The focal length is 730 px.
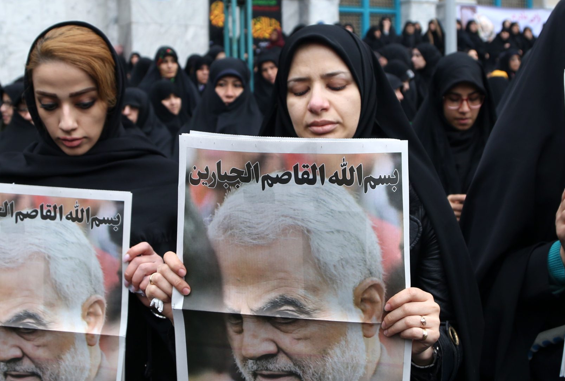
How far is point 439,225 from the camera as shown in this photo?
1.64 metres

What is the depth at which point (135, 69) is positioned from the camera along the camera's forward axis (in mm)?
10152

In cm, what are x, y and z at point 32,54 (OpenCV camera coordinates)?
(-70, -38, 210)

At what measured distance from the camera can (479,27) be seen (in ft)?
55.5

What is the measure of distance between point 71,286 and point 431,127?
2656 millimetres

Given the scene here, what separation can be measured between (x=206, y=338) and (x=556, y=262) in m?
0.88

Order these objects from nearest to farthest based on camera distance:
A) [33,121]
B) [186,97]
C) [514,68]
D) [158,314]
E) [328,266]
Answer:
[328,266], [158,314], [33,121], [186,97], [514,68]

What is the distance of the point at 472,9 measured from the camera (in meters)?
18.2

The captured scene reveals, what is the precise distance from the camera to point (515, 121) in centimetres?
191

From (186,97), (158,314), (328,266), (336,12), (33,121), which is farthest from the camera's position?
(336,12)

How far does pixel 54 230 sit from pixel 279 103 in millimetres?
642

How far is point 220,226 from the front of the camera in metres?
1.51

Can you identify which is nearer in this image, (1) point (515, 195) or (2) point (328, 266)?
(2) point (328, 266)

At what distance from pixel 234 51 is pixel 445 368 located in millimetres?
7571

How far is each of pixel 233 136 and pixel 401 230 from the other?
0.39 meters

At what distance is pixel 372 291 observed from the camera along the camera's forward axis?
143 cm

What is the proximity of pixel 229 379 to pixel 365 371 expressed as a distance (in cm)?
30

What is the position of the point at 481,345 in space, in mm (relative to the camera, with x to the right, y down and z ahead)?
(477, 372, 1706)

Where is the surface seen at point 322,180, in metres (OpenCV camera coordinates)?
(0.08, -0.02, 1.44)

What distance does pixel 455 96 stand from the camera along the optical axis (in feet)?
13.0

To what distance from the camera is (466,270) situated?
1654 millimetres

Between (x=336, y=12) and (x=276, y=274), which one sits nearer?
(x=276, y=274)

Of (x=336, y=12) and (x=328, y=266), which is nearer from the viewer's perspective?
(x=328, y=266)
